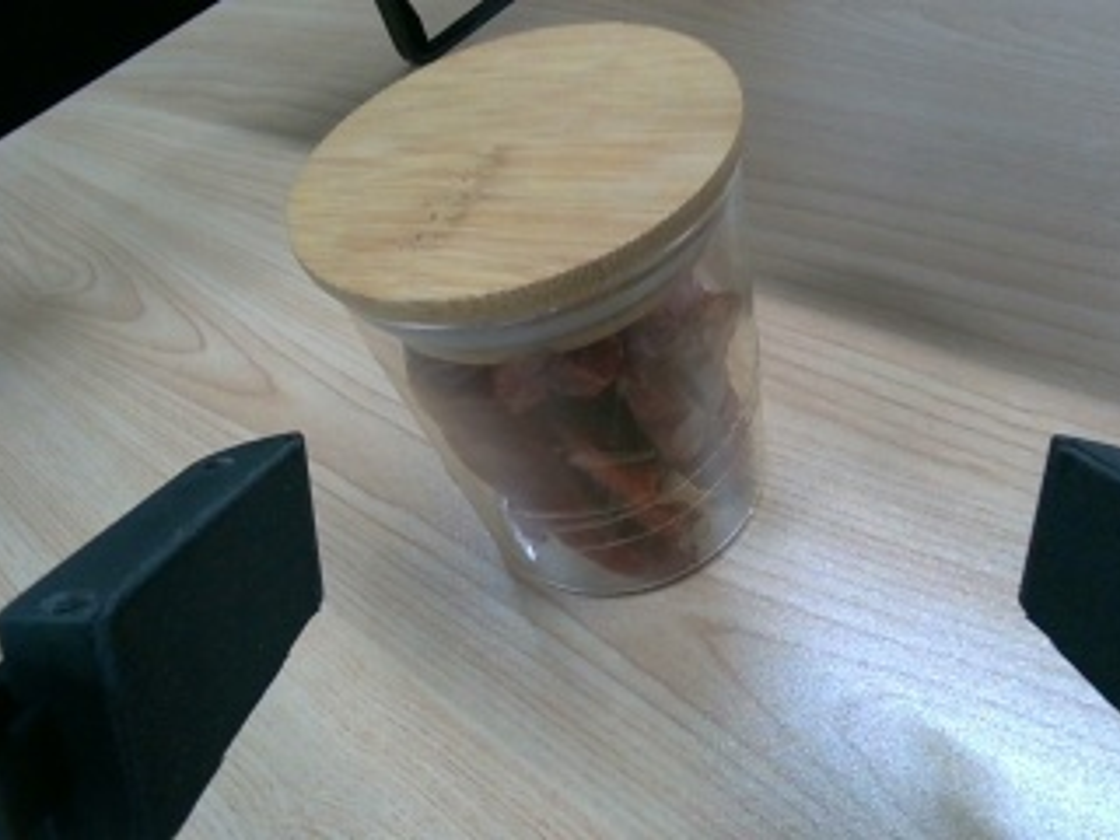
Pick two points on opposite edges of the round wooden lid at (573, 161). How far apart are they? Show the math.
Actual size ≈ 5.2 cm
Endpoints: (292, 240), (740, 115)
Size in pixels = sqrt((740 - 292)^2 + (240 - 115)^2) = 465 px
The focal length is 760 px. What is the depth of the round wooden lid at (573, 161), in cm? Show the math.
Depth = focal length * actual size / size in pixels = 760 * 5.2 / 465 = 8.5 cm
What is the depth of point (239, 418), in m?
0.17
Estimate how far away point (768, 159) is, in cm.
19.0
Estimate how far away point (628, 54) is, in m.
0.10
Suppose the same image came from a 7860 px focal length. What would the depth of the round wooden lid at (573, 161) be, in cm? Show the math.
Depth = focal length * actual size / size in pixels = 7860 * 5.2 / 465 = 87.9 cm
